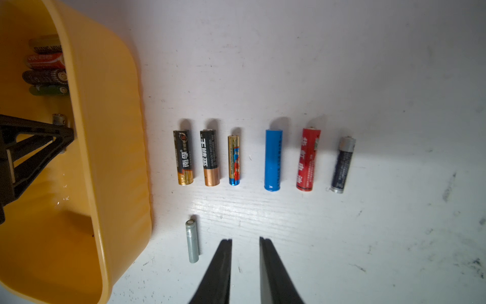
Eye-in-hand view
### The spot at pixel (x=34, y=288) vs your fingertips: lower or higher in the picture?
The spot at pixel (x=34, y=288) is lower in the picture.

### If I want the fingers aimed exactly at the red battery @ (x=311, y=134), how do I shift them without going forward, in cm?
To line the gripper up with the red battery @ (x=311, y=134), it should move 5.1cm to the right and 4.1cm up.

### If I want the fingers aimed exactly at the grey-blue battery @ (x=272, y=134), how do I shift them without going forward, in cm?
To line the gripper up with the grey-blue battery @ (x=272, y=134), it should move 2.3cm to the right and 3.8cm up.

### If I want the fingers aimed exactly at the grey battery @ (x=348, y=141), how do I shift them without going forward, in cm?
To line the gripper up with the grey battery @ (x=348, y=141), it should move 7.9cm to the right and 3.6cm up.

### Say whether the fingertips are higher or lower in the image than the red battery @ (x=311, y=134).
The fingertips are lower in the image.

